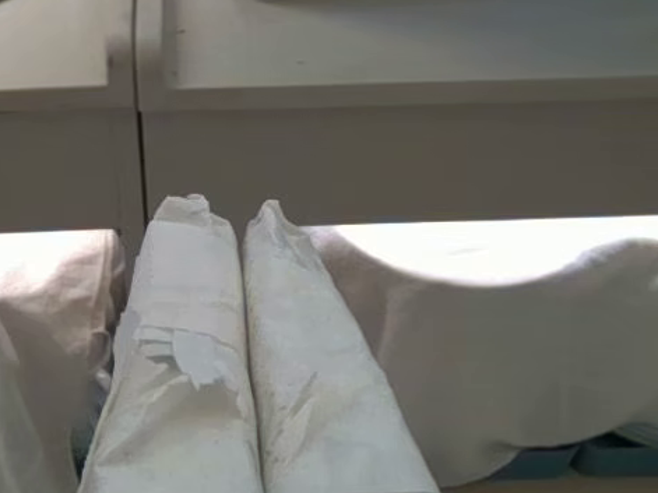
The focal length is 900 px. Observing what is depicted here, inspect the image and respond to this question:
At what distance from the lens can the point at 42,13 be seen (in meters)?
0.559

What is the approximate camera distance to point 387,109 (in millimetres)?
529

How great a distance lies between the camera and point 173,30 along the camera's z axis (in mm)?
553

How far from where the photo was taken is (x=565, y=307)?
816 millimetres

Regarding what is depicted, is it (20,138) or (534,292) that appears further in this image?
(534,292)

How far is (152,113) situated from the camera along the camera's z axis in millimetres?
512

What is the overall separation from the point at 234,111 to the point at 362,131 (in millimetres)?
75

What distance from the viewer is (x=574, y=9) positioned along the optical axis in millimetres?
602

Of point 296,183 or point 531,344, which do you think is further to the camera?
point 531,344

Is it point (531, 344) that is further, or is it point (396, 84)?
point (531, 344)

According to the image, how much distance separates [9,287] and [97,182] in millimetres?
269

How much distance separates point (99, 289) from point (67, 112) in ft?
1.050

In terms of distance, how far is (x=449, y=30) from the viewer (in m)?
0.570

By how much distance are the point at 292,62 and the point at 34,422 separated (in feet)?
1.408

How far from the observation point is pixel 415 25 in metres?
0.575

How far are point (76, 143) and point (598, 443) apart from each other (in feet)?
2.053

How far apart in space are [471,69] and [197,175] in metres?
0.165

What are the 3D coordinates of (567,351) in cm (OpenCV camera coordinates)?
(20.2, 9.3, 83.6)

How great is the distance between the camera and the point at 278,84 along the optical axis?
0.509 m

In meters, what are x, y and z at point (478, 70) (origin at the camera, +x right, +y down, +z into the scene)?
(0.079, -0.097, 0.535)

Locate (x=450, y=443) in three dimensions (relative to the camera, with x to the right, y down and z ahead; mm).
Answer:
(108, 182, 861)
